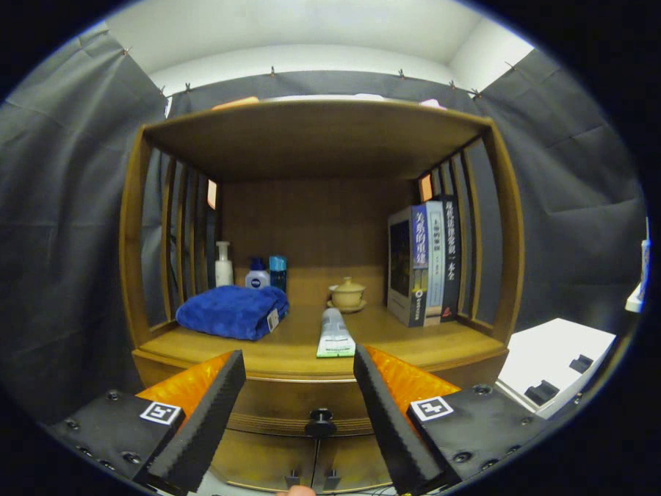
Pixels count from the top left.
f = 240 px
closest to lens, the honey-brown wooden cabinet near (315, 140) or the towel stand smooth plastic bottles near (256, 274): the honey-brown wooden cabinet
estimated 3D distance, the white plastic tube near (334, 332) to the glazed tan ceramic lidded cup near (347, 293): 0.186 metres
closer one (the polished wooden countertop near (410, 342), the glazed tan ceramic lidded cup near (347, 293)): the polished wooden countertop
d(the honey-brown wooden cabinet near (315, 140), the polished wooden countertop near (410, 342)): 0.433 metres
distance the towel stand smooth plastic bottles near (256, 274) to point (124, 119): 1.173 metres
farthest of the white plastic tube near (334, 332) and point (278, 174): point (278, 174)
